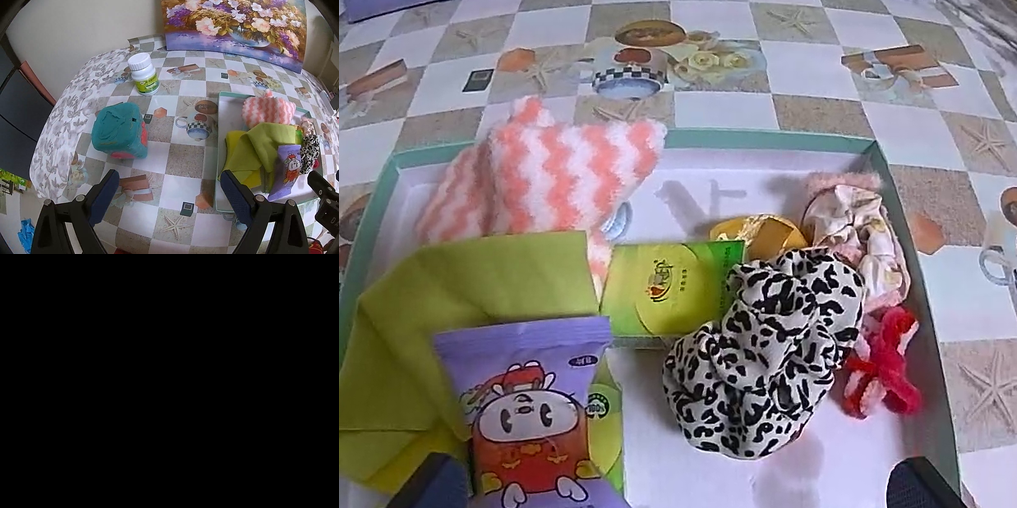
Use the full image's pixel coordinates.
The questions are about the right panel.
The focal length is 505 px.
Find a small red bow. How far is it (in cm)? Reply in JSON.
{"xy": [882, 371], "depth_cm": 21.1}
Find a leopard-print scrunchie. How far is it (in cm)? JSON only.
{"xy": [767, 355], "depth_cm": 17.2}
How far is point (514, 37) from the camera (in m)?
0.349
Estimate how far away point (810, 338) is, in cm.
17.4
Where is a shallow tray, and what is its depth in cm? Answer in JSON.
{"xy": [915, 257], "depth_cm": 22.9}
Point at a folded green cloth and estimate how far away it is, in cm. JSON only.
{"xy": [467, 298], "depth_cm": 18.4}
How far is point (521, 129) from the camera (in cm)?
18.3
